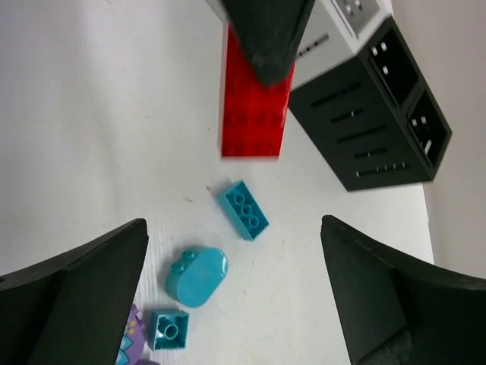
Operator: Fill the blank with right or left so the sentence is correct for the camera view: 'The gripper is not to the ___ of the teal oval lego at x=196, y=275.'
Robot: left
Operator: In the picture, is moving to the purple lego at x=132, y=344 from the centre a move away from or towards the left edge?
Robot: towards
